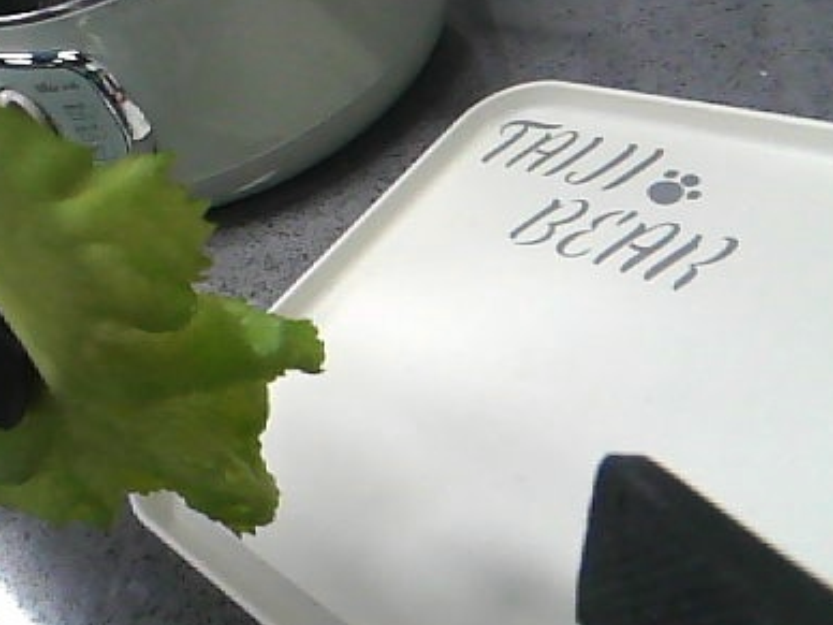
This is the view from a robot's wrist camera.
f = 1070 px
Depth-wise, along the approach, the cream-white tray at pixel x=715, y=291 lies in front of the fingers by 240 millimetres.
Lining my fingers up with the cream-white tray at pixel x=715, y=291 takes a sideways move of 154 millimetres to the right.
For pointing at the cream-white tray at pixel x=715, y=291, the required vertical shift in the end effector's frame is down.
